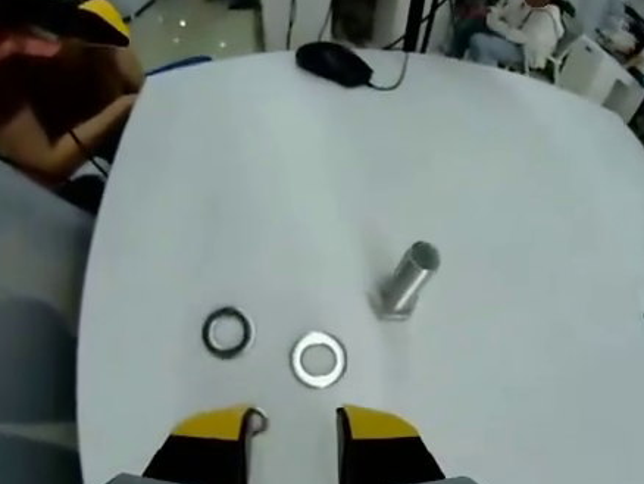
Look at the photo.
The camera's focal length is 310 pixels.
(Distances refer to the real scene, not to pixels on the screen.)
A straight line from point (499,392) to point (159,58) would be 2.889 m long.
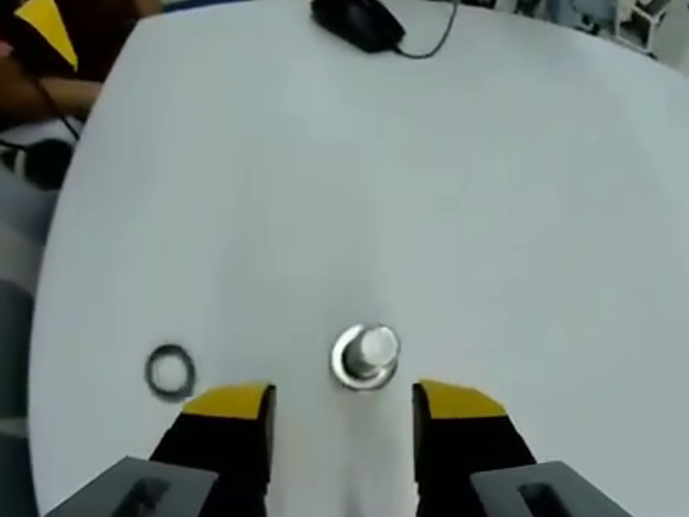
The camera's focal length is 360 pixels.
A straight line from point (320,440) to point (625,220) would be 0.302 m long.
